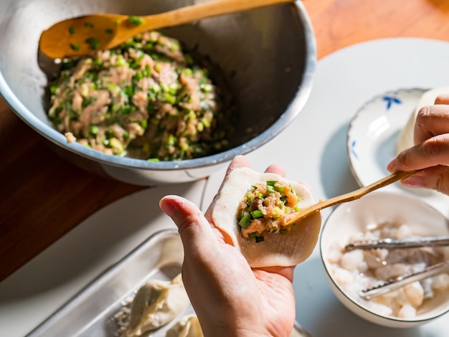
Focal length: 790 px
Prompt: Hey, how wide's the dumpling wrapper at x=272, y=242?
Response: 8.8 cm

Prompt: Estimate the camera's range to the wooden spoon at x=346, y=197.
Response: 61.8 cm

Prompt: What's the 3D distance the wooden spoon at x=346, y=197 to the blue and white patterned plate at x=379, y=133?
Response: 22.1 cm

